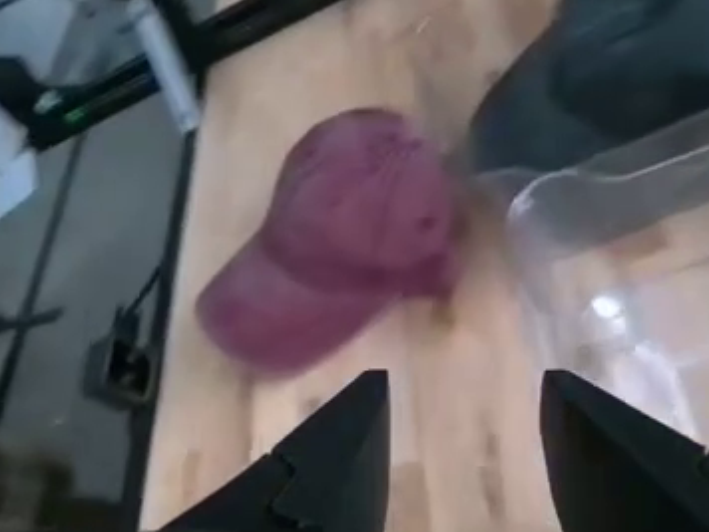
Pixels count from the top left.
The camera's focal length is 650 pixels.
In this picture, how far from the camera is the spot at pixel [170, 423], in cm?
~52.3 cm.
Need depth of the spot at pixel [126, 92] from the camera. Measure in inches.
~34.6 in.
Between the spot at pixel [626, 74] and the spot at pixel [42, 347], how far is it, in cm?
~250.0 cm.
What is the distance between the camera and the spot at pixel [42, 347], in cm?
~245.5 cm.
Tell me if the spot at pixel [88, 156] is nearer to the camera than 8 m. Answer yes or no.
Yes.
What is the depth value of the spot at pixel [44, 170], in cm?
~333.1 cm.
